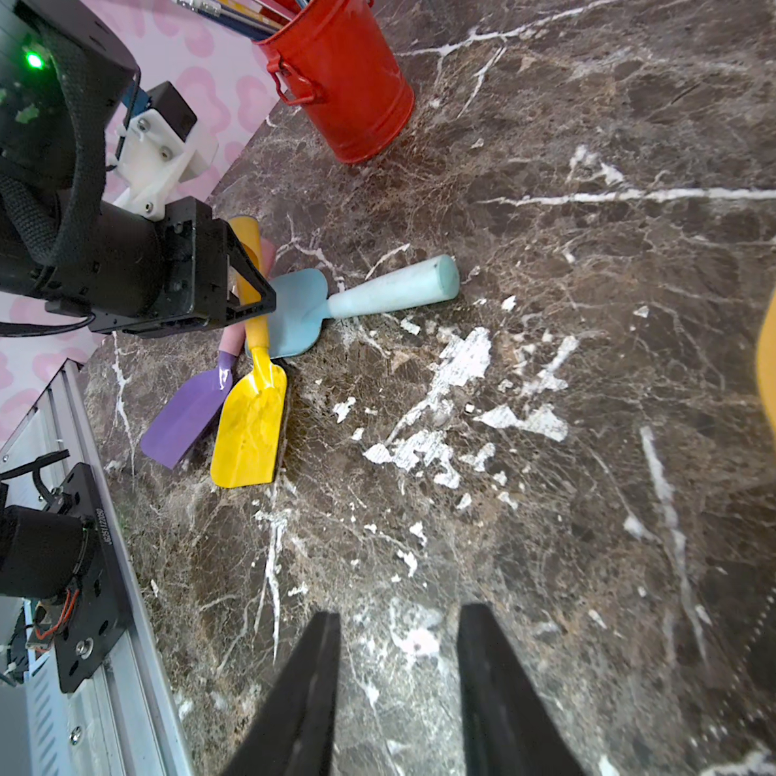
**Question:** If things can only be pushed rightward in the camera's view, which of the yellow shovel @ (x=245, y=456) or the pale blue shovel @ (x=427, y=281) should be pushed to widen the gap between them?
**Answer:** The pale blue shovel

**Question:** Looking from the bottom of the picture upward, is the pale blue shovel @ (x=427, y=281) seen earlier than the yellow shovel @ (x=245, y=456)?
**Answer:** No

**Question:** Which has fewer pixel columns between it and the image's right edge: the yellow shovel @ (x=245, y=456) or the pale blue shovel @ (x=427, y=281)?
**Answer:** The pale blue shovel

